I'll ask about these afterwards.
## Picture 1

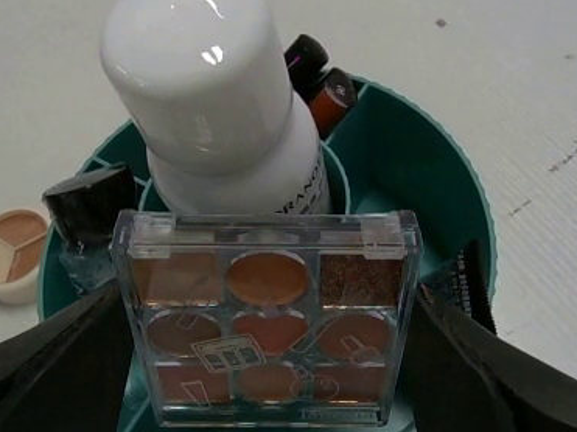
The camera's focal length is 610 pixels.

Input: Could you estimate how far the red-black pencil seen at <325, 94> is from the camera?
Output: That's 20.3 centimeters.
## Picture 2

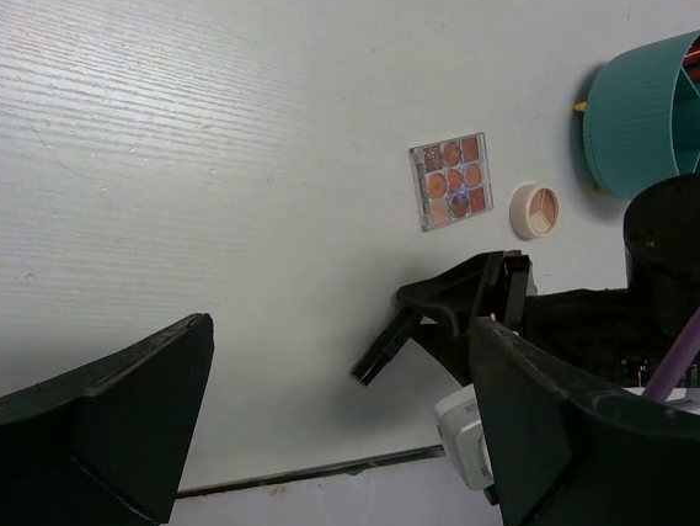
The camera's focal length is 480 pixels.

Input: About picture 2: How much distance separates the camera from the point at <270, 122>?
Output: The camera is 30.9 centimeters from the point at <270, 122>.
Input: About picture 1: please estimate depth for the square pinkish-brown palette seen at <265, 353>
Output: The square pinkish-brown palette seen at <265, 353> sits about 14.8 centimeters away.
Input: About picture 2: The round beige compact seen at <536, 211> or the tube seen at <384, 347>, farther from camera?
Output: Looks like the round beige compact.
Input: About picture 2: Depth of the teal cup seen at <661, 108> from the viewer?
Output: Maybe 38.7 centimeters.
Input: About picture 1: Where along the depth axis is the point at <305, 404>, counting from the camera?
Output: It's 16.1 centimeters away.
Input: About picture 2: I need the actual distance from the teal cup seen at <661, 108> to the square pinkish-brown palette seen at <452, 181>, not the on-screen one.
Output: About 18.1 centimeters, straight-line.
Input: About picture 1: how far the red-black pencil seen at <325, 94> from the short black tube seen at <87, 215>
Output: roughly 8.7 centimeters
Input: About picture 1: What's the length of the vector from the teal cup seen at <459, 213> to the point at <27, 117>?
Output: Roughly 26.9 centimeters.
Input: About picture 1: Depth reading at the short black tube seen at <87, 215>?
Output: I'd estimate 19.7 centimeters.
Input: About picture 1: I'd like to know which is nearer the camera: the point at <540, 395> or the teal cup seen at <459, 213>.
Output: The point at <540, 395> sits closer.
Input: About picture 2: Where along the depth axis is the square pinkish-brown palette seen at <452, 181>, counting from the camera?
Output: Depth: 38.8 centimeters.
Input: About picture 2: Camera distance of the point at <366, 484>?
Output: The camera is 37.6 centimeters from the point at <366, 484>.
